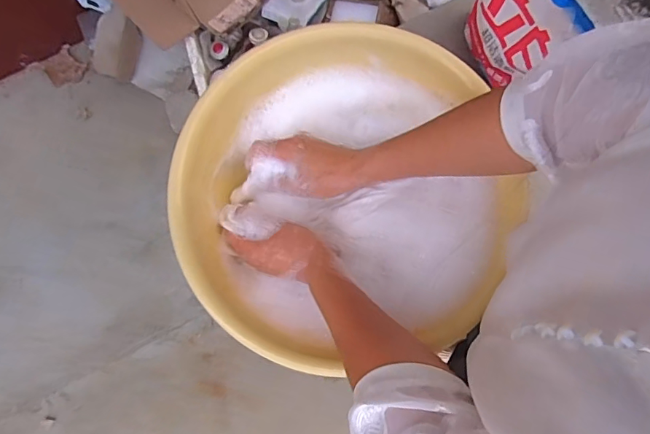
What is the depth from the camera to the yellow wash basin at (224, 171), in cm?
55.2
